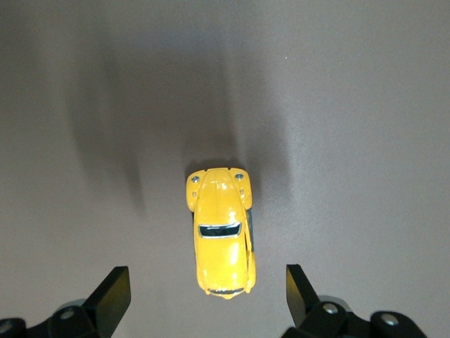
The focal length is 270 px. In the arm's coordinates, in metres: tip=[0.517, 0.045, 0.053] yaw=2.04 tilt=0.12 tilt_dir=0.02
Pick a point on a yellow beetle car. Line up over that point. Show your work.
Yellow beetle car: at (221, 231)
Spot straight below the gripper: (210, 258)
Offset right in the picture: about 0.006 m
Offset up in the picture: about 0.019 m
Picture right, in the arm's axes = (cos(yaw), sin(yaw)) = (cos(2.04), sin(2.04)) = (-0.452, 0.892)
Picture up, in the arm's axes = (-sin(yaw), cos(yaw)) = (-0.892, -0.452)
Move = offset right * picture right + offset up * picture up = 0.006 * (-0.452, 0.892) + 0.019 * (-0.892, -0.452) = (-0.020, -0.003) m
New position = tip + move = (0.517, 0.045) + (-0.020, -0.003) = (0.497, 0.042) m
Length of the move = sqrt((-0.020)^2 + (-0.003)^2) = 0.02022 m
Already lined up (within 0.02 m)? 0.02022 >= 0.02, so no
